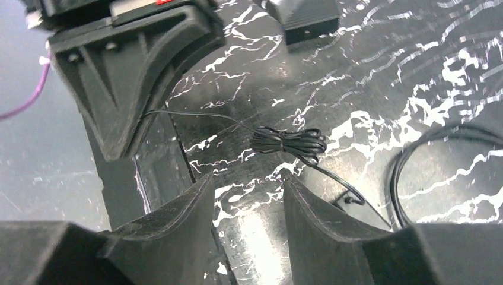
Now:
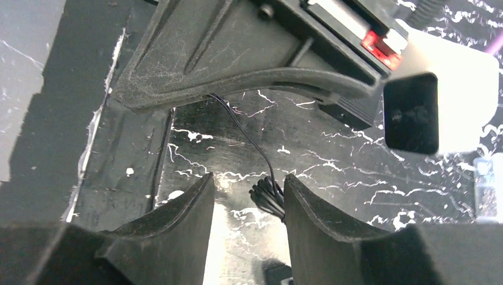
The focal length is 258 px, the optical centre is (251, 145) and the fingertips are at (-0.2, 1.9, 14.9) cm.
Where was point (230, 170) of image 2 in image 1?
[244, 148]
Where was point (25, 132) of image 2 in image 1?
[110, 214]
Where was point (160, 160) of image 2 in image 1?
[194, 177]
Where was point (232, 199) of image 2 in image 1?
[260, 169]
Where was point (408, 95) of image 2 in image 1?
out of view
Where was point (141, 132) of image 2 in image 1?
[170, 168]
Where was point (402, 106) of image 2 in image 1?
out of view
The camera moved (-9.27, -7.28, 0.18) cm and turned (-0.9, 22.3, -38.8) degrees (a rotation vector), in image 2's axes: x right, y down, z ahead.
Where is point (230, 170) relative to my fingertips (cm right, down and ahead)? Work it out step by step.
In image 1: (244, 148)
Lens distortion: small
With the camera's turn undone = (244, 148) rotated by (0.9, -22.3, 38.8) degrees = (146, 104)
Parallax in x = 146 - 230 = -84 px
Pixels from centre = 146 - 251 = -105 px
Depth = (focal length × move right - pixels from centre × move ahead) / parallax = (258 × (-9.27) - (-105) × 0.18) / (-84) = (-2391.66 - (-18.9)) / (-84) = -2372.76 / (-84) = 28.2 cm
Right of the camera = (x - centre x) × depth / focal length = (230 - 251) × 28.2 / 258 = -2.3 cm
Down from the camera = (y - centre y) × depth / focal length = (170 - 145) × 28.2 / 258 = 2.7 cm
Offset = (right, down, depth) - fingertips = (-2.3, 2.7, 28.2) - (-0.2, 1.9, 14.9) = (-2.1, 0.8, 13.3) cm
Would closing now pinch that exact spot? no
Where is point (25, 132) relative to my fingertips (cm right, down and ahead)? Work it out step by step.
In image 1: (110, 214)
Lens distortion: small
With the camera's turn undone = (110, 214) rotated by (0.9, -22.3, 38.8) degrees = (-78, 49)
Parallax in x = -78 - 25 = -103 px
Pixels from centre = -78 - 251 = -329 px
Depth = (focal length × move right - pixels from centre × move ahead) / parallax = (258 × (-9.27) - (-329) × 0.18) / (-103) = (-2391.66 - (-59.22)) / (-103) = -2332.44 / (-103) = 22.6 cm
Right of the camera ≈ -20.2 cm
Down from the camera ≈ -1.2 cm
Offset = (right, down, depth) - fingertips = (-20.2, -1.2, 22.6) - (-0.2, 1.9, 14.9) = (-20.0, -3.1, 7.7) cm
Would closing now pinch that exact spot? no
